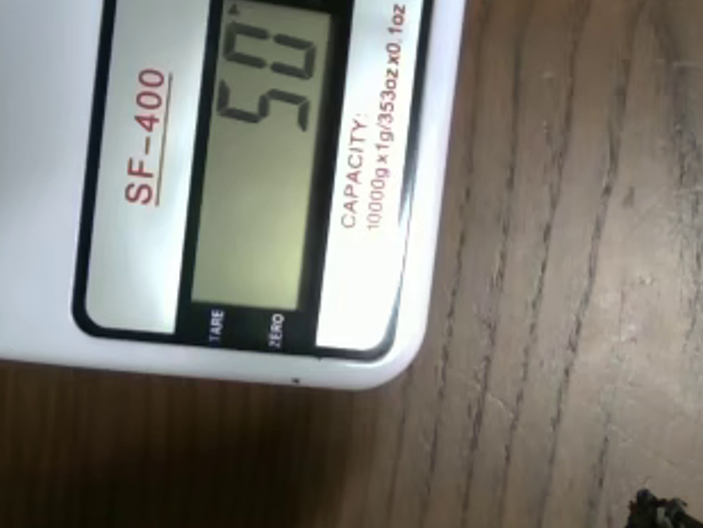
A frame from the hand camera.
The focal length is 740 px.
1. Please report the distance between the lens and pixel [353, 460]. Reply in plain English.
Somewhere near 15 centimeters.
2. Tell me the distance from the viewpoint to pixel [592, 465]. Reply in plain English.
It's about 16 centimeters away.
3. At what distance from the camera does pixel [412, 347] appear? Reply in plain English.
Somewhere near 14 centimeters.
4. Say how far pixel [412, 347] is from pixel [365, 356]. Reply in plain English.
They're about 1 centimeter apart.
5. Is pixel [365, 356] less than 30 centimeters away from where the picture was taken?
Yes.
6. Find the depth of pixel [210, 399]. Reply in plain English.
About 15 centimeters.
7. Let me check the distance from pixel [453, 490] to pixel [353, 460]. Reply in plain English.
Somewhere around 2 centimeters.
